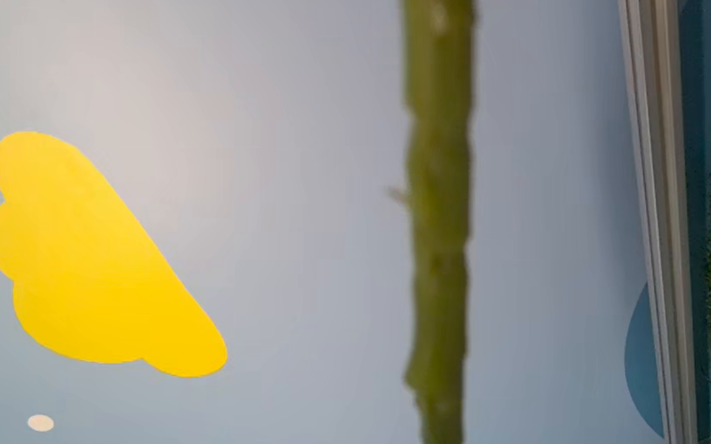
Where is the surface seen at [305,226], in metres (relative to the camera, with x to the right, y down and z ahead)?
(-0.039, 0.004, 0.512)

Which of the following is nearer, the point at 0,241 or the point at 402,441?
the point at 0,241

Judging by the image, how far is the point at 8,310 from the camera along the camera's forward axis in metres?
0.53

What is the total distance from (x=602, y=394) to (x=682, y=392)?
0.326 ft

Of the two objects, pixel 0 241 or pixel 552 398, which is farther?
pixel 552 398

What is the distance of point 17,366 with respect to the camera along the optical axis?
56.2 cm

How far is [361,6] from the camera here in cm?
42.3

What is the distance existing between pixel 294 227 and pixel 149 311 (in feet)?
0.49

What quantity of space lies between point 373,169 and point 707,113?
0.29 m

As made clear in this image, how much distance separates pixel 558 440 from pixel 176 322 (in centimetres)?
49.4

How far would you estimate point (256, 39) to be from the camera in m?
0.43

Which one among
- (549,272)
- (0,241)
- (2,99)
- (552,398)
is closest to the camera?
(2,99)

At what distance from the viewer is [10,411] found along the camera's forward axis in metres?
0.59

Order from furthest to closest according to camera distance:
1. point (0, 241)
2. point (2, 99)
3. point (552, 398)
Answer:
point (552, 398) → point (0, 241) → point (2, 99)

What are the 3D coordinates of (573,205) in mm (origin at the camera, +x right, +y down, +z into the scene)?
(208, -14, 531)

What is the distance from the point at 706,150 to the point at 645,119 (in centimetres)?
11.2

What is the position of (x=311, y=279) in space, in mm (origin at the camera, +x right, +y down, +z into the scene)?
(-36, 50, 543)

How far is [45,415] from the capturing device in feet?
1.96

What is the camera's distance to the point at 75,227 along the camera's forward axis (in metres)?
0.49

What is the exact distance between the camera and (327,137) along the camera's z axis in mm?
471

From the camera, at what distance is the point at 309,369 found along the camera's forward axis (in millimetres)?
604

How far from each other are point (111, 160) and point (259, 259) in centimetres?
13.6
